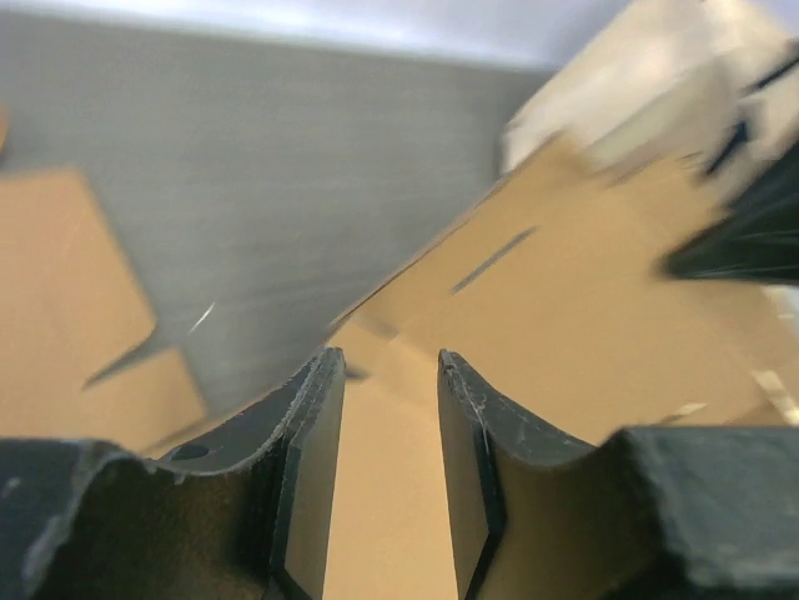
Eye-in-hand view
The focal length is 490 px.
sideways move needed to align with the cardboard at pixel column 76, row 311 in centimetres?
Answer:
left 22.1 cm
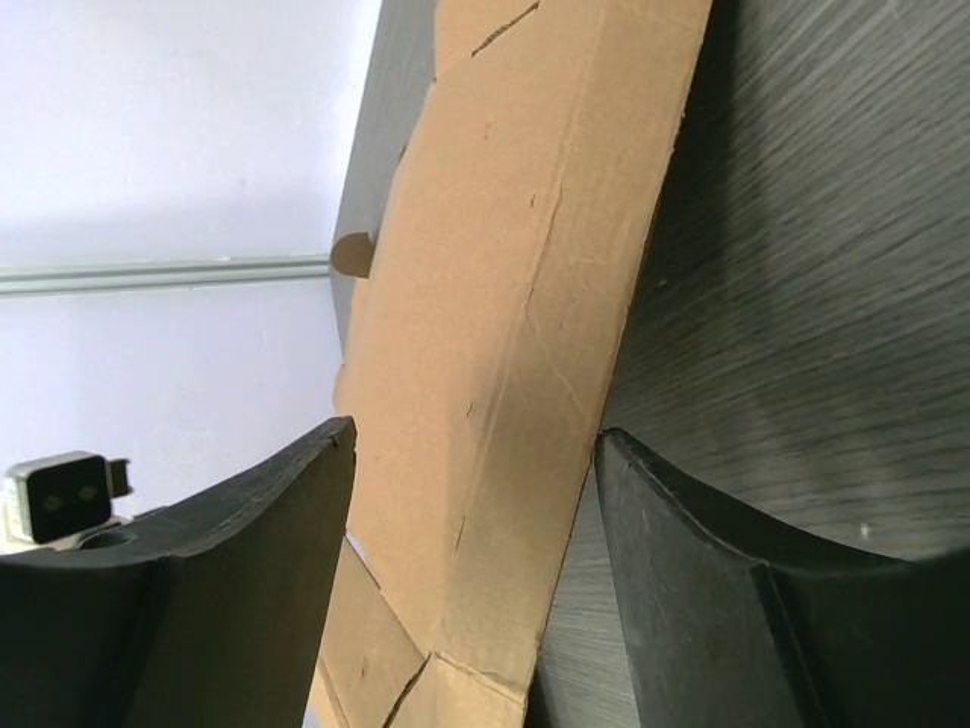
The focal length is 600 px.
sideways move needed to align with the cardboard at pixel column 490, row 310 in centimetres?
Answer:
right 0.3 cm
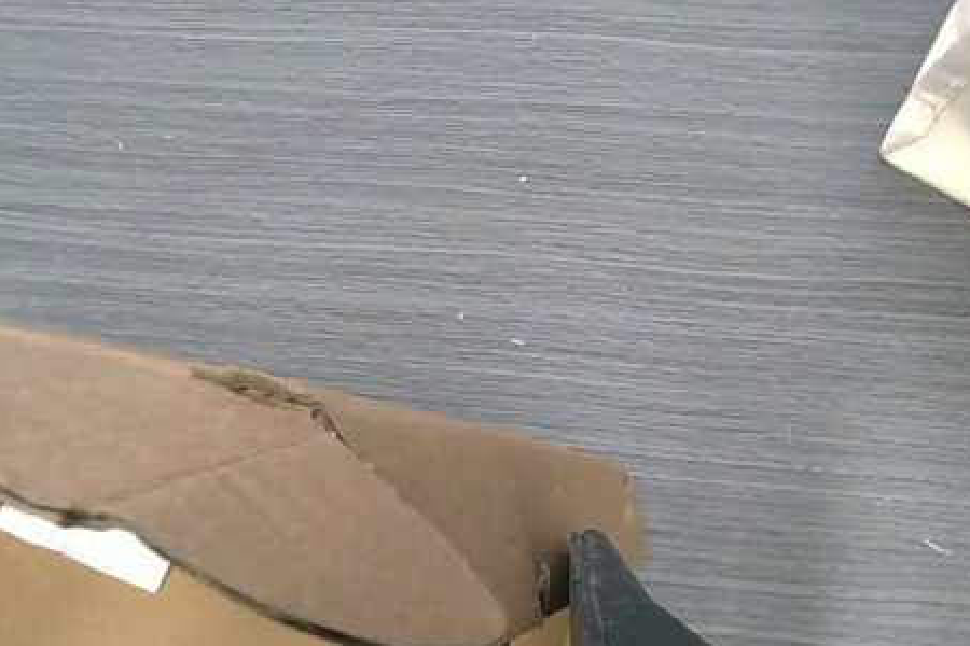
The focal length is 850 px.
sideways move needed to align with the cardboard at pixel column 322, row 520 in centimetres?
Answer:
left 1.9 cm
